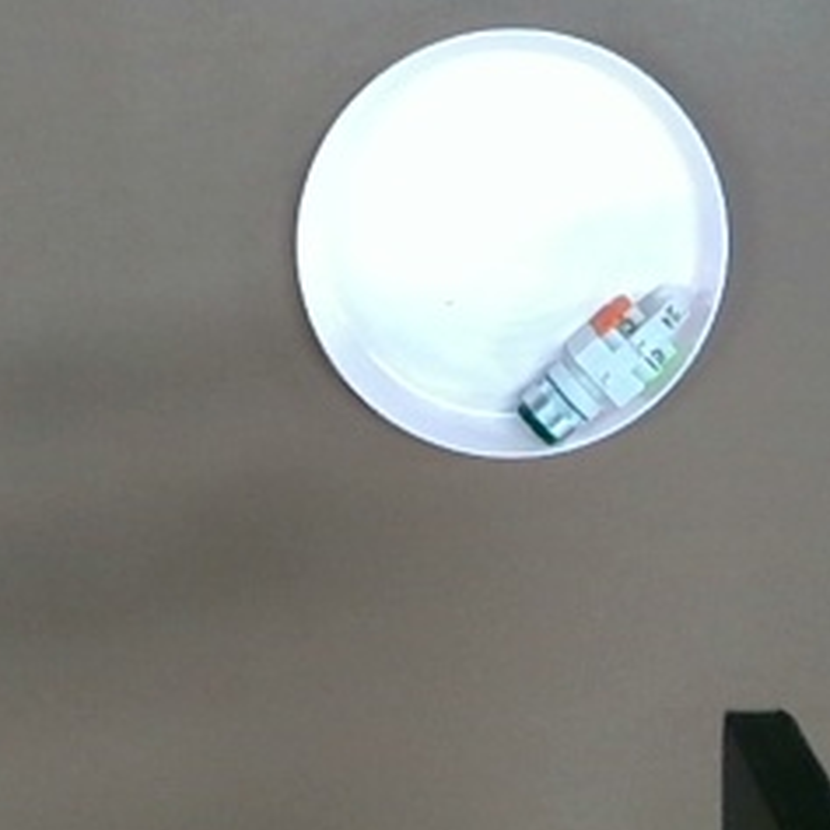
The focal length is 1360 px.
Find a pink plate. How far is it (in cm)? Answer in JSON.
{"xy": [513, 236], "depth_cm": 59.3}
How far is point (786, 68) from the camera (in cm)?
58.7
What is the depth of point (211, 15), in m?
0.587
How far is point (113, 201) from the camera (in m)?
0.596
